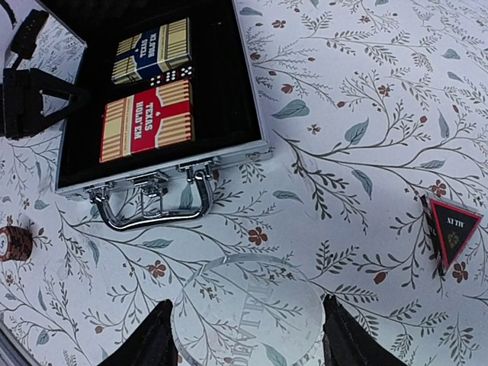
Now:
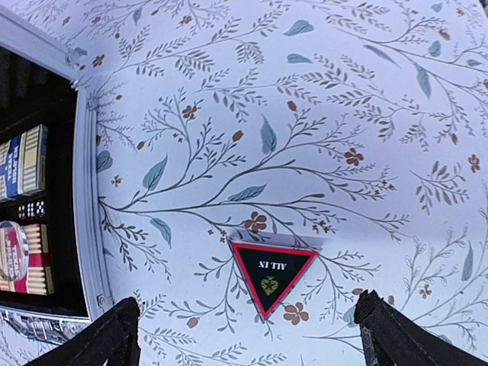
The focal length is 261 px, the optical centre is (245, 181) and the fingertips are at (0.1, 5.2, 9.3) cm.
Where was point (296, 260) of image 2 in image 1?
[469, 220]
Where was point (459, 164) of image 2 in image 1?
out of view
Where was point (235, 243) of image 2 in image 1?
[432, 199]
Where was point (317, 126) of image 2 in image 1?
[472, 127]
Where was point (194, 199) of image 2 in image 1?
[393, 160]
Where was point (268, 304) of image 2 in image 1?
[451, 257]
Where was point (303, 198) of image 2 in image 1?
[467, 177]
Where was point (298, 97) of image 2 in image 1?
[458, 104]
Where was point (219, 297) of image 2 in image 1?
[408, 252]
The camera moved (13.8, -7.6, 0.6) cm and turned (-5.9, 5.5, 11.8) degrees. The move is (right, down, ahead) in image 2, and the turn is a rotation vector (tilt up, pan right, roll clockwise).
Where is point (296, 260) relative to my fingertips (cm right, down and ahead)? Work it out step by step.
Match in image 1: (469, 220)
Lens distortion: too large to triangulate
Depth ≈ 17.1 cm
Right of the camera ≈ 3.5 cm
Down from the camera ≈ 5.4 cm
Offset = (right, down, depth) − fingertips = (3.5, 5.4, 17.1) − (0.1, 5.2, 9.3) = (3.4, 0.2, 7.8) cm
Would the fingertips close on that exact spot? no
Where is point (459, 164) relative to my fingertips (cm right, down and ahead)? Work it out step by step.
Match in image 1: out of view, so can't triangulate
Depth ≈ 17.7 cm
Right of the camera ≈ 19.1 cm
Down from the camera ≈ -1.5 cm
Offset = (right, down, depth) − fingertips = (19.1, -1.5, 17.7) − (0.1, 5.2, 9.3) = (19.0, -6.7, 8.4) cm
Would the fingertips close on that exact spot? no
